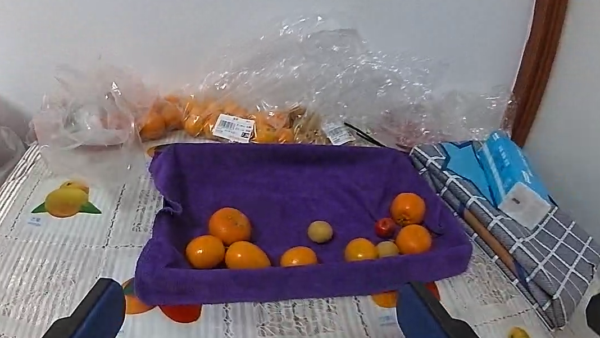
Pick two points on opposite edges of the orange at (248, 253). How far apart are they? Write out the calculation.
Physical size: about 3.6 cm
Edges: (225, 255), (265, 253)
Apparent size = sqrt((265 - 225)^2 + (255 - 253)^2) = 40 px
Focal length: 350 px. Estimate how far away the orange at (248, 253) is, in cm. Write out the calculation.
Distance from the camera = focal length * physical size / apparent size = 350 * 3.6 / 40 = 31.5 cm
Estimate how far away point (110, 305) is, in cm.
9.4
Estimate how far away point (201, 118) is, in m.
0.516
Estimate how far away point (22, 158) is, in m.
0.424
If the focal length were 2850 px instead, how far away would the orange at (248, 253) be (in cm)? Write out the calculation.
Distance from the camera = focal length * physical size / apparent size = 2850 * 3.6 / 40 = 256.5 cm
